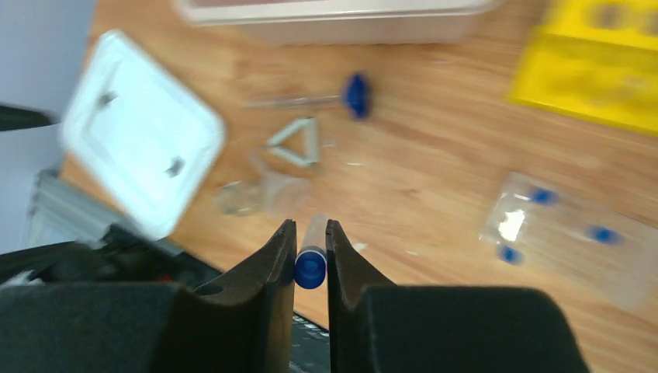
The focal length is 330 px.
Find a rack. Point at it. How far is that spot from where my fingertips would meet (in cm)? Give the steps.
Where the fingertips would meet: at (312, 228), depth ~ 14.9 cm
Rack: at (570, 234), depth ~ 33.2 cm
Ahead = object depth - fingertip depth = 33.2 - 14.9 = 18.3 cm
Right of the fingertips ~ 25.2 cm
Down from the fingertips ~ 3.1 cm
Distance = sqrt(ahead**2 + right**2 + down**2) = sqrt(18.3**2 + 25.2**2 + 3.1**2) = 31.3 cm
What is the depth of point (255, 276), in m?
0.084
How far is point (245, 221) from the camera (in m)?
0.465
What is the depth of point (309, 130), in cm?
41.9
